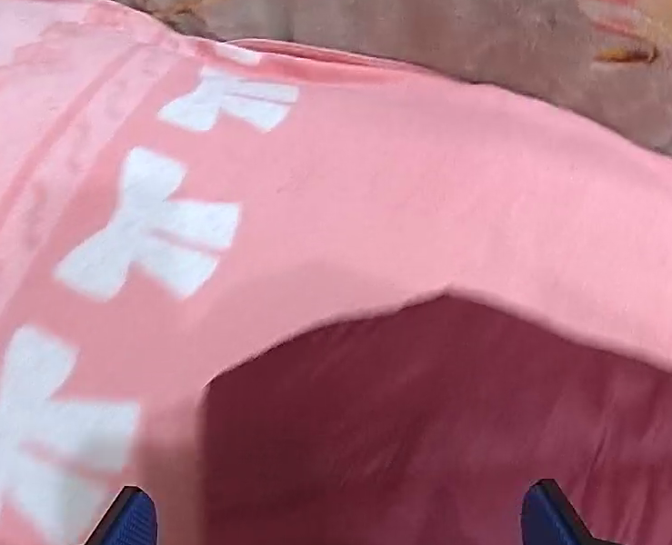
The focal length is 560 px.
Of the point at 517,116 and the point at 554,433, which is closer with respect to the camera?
the point at 554,433

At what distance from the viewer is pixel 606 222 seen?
385 millimetres

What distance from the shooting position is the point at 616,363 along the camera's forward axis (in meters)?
0.186

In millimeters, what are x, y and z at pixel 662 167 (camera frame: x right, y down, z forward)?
(306, -109, 466)

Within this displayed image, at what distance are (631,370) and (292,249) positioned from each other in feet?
0.717

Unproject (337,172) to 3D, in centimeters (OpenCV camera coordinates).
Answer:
(0.1, -7.0, 38.8)

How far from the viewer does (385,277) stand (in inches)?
13.65

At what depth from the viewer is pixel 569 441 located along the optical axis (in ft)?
0.553

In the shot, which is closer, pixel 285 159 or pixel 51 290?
pixel 51 290

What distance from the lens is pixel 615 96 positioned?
1.455 ft

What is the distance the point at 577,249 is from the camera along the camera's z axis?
14.61 inches

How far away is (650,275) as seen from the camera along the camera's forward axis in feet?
1.194

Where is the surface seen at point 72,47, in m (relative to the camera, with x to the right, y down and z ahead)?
(-0.212, -0.190, 0.400)

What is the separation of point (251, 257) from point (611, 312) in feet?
0.780

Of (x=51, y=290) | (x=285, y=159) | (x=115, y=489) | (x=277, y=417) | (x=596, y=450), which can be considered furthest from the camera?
(x=285, y=159)

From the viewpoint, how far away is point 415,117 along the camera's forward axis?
435 millimetres

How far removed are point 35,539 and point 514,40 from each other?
0.469 metres

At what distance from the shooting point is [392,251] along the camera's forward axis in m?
0.358

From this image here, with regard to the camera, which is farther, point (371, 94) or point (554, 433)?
point (371, 94)

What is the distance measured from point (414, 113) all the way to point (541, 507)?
0.385m

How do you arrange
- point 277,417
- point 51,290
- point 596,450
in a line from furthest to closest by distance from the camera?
point 51,290 → point 277,417 → point 596,450

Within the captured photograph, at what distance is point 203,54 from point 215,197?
194 mm

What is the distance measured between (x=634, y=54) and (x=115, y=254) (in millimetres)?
419
